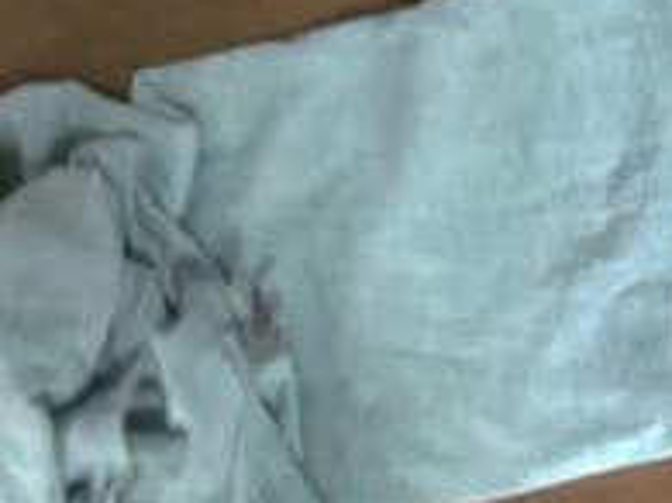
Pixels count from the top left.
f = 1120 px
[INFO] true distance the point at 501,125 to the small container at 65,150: Not in this picture.
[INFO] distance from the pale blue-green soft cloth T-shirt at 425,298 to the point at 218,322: 3.2 in.
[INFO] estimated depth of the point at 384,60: 15.7 in.
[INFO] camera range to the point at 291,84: 16.5 in.
